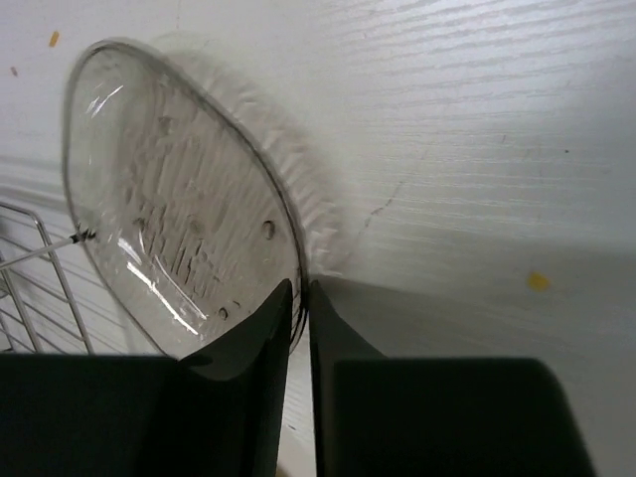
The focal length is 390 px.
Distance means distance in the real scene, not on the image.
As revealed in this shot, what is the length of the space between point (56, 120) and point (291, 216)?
182mm

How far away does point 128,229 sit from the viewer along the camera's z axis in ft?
0.694

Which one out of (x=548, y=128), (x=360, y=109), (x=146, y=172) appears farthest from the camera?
(x=146, y=172)

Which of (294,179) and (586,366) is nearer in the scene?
(586,366)

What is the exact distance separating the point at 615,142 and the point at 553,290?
0.127 feet

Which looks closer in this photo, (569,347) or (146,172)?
(569,347)

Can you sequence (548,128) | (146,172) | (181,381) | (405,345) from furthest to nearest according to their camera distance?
(146,172)
(405,345)
(548,128)
(181,381)

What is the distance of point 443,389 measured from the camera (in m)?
0.032

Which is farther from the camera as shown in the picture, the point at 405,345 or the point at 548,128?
the point at 405,345

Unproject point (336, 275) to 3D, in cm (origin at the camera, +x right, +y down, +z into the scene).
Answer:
(0.7, 1.1, 14.2)

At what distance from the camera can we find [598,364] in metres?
0.101

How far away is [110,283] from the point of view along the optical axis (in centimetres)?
25.0

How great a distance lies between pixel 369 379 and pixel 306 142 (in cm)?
10.7

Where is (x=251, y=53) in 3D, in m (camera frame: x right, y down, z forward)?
(-0.022, -0.064, 0.129)

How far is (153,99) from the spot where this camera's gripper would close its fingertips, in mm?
101

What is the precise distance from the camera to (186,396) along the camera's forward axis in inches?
1.58

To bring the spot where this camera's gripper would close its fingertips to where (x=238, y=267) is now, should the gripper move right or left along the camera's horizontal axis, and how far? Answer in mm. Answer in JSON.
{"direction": "left", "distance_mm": 28}

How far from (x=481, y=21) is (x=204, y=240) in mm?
133

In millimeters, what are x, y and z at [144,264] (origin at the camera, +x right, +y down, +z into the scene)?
(-96, 11, 214)

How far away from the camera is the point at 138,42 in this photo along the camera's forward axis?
0.520ft

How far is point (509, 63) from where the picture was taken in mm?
89

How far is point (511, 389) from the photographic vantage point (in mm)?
32

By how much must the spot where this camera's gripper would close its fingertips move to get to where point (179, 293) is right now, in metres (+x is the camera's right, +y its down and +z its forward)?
(-0.066, 0.009, 0.053)

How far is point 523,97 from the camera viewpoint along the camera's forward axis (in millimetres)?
90

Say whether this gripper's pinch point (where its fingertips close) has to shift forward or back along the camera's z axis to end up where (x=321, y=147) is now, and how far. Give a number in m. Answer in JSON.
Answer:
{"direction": "back", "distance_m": 0.023}
